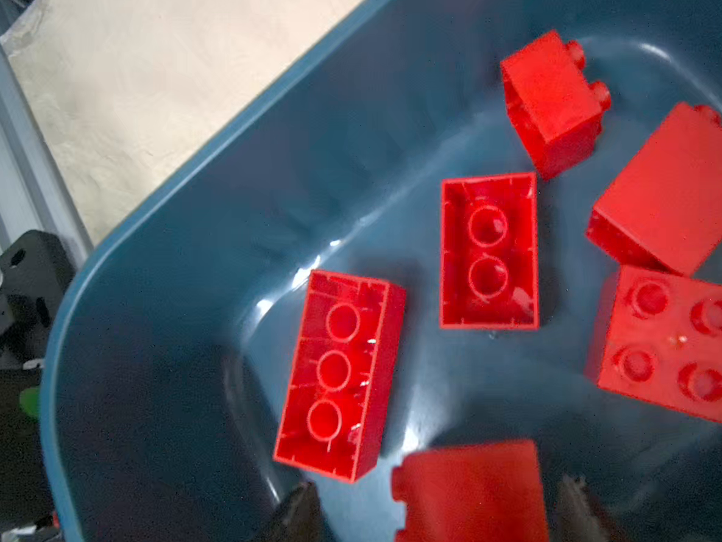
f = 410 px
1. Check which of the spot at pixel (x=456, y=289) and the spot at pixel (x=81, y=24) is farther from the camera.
spot at pixel (x=81, y=24)
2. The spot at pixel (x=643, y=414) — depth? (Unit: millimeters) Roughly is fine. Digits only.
123
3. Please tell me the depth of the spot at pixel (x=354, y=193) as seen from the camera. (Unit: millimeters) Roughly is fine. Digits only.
170
